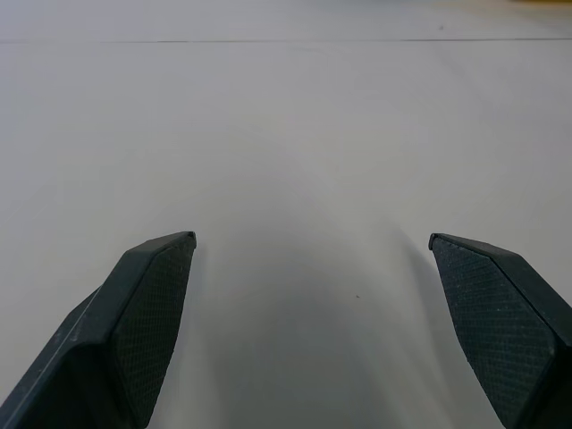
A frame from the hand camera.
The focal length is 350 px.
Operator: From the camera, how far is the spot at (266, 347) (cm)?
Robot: About 9.7 centimetres from the camera.
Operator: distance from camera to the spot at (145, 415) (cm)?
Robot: It's about 6.6 centimetres away.
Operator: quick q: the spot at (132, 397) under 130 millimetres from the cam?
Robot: Yes
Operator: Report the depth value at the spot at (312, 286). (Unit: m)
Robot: It's about 0.111 metres away.
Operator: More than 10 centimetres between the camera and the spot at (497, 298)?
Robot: No
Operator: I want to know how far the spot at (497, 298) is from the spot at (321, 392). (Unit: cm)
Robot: Best guess: 5.0 centimetres.
